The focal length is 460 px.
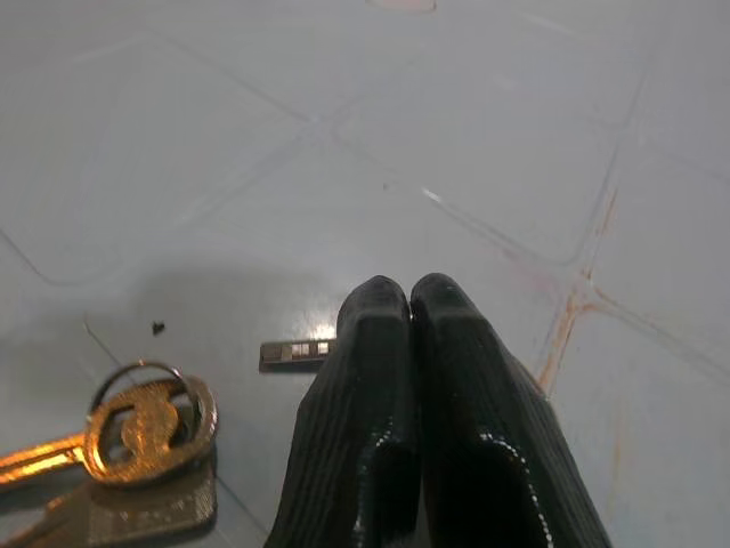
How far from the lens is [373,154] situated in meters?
0.174

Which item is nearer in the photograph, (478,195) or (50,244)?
(50,244)

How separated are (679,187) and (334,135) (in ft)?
0.436

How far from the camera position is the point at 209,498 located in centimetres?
8.5

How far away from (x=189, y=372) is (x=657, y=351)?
11.7 cm

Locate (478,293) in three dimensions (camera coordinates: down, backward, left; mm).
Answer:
(8, -130, -33)

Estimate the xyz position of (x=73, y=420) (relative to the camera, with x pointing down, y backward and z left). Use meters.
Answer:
(0.031, -0.093, 0.058)

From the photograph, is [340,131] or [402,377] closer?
[402,377]

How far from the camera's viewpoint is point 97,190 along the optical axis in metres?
0.145

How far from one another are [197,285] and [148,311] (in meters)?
0.013

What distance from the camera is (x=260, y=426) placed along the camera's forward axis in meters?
0.096

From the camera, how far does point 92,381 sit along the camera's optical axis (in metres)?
0.100

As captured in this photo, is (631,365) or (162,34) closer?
(631,365)

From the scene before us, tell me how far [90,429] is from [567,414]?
102mm

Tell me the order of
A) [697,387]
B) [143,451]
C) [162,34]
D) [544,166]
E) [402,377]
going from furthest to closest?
[162,34] > [544,166] > [697,387] > [143,451] > [402,377]

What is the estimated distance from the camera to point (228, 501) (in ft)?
0.282

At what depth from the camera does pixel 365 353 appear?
7.1cm

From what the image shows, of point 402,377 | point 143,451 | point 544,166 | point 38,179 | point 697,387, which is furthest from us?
point 544,166

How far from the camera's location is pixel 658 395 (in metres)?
0.113

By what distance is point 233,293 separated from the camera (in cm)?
12.1

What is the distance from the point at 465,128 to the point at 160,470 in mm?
164

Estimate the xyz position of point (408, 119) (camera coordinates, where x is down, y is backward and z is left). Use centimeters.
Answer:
(-6.1, -19.5, -2.0)

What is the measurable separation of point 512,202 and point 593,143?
6.4cm
